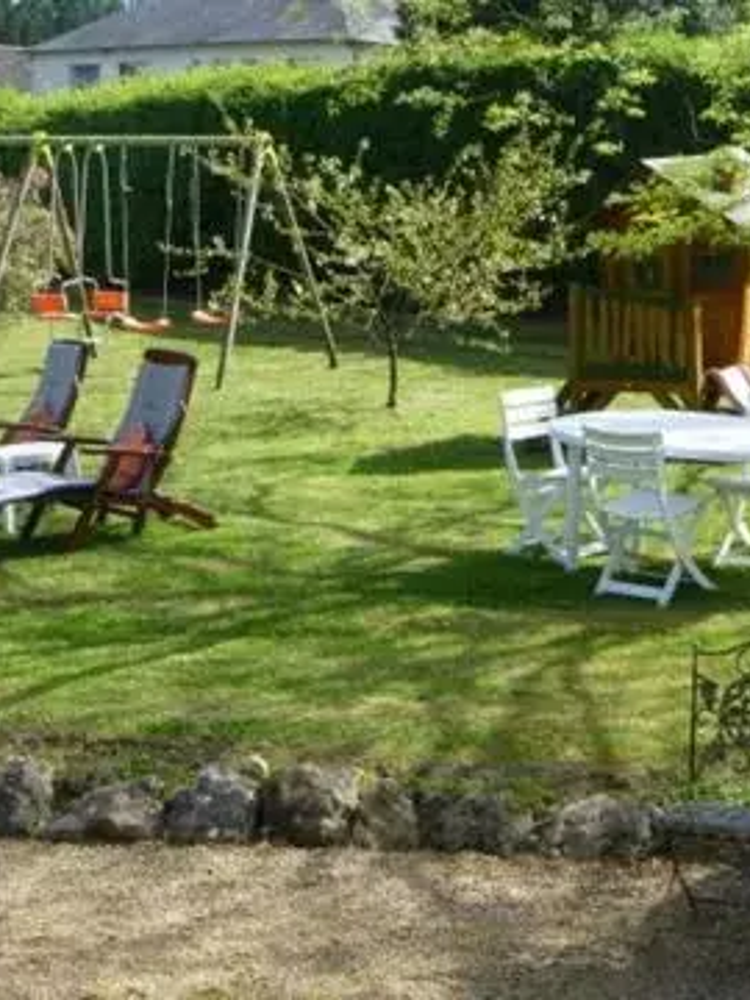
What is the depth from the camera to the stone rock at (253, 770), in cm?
646.9
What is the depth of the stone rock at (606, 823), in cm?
597.7
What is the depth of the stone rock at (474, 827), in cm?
609.0
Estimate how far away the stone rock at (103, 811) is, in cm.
621.1
